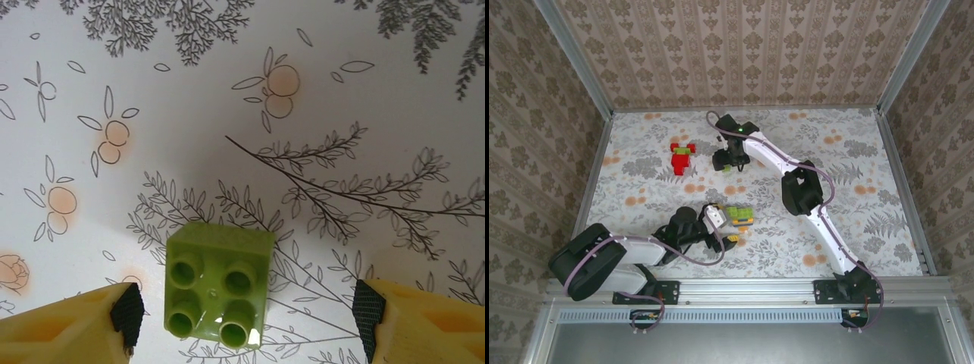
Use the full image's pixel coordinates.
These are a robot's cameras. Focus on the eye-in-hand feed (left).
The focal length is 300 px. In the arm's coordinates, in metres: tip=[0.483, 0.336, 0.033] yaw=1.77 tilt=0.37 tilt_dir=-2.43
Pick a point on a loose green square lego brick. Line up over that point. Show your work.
Loose green square lego brick: at (220, 284)
Spot straight below the gripper: (248, 294)
Gap right in the image ≈ -0.007 m
Gap up in the image ≈ 0.006 m
Image right, in the arm's axes = (cos(yaw), sin(yaw)) = (cos(1.77), sin(1.77)) = (-0.198, 0.980)
Image up, in the arm's axes = (-sin(yaw), cos(yaw)) = (-0.980, -0.198)
Move = gap right * image right + gap up * image up = -0.007 * (-0.198, 0.980) + 0.006 * (-0.980, -0.198) = (-0.004, -0.008) m
Goal = tip + move = (0.483, 0.336) + (-0.004, -0.008) = (0.479, 0.328) m
Distance to move = sqrt((-0.004)^2 + (-0.008)^2) = 0.009 m
Lined up before the move (within 0.02 m)? 0.009 < 0.02, so yes
